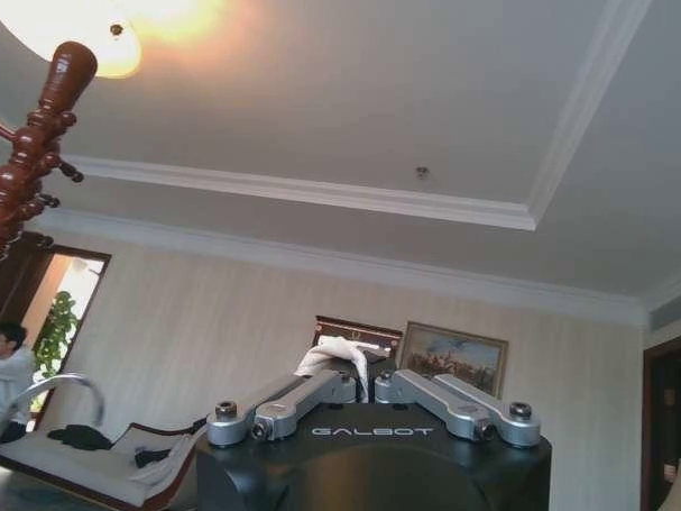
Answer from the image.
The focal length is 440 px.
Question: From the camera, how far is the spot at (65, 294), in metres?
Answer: The spot at (65, 294) sits about 4.65 metres away.

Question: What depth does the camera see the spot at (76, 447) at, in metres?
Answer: It's roughly 3.50 metres from the lens.

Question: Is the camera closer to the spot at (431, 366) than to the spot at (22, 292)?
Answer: Yep

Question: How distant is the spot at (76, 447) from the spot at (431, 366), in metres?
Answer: Approximately 2.96 metres.

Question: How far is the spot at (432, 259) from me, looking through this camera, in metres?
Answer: Its depth is about 3.69 metres.

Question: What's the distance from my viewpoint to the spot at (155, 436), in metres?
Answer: Roughly 3.64 metres.

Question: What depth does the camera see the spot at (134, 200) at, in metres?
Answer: Roughly 4.02 metres.

